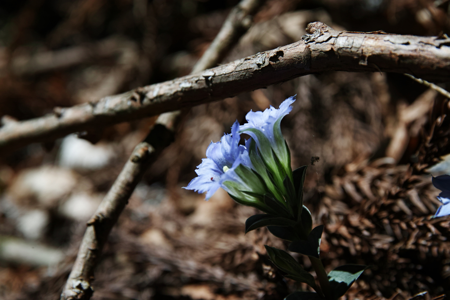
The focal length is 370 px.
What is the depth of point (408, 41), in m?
0.140
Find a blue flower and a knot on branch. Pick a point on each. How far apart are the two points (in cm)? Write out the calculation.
Blue flower: pixel (270, 141), depth: about 15.1 cm
Knot on branch: pixel (318, 28), depth: about 15.9 cm
Offset across the image: about 5.3 cm
Depth offset = 15.9 - 15.1 = 0.8 cm
Total distance = sqrt(offset across the image^2 + depth offset^2) = sqrt(5.3^2 + 0.8^2) = 5.4 cm
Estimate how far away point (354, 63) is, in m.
0.149
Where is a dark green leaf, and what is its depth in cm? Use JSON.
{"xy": [289, 265], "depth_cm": 15.3}
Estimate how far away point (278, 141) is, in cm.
15.2
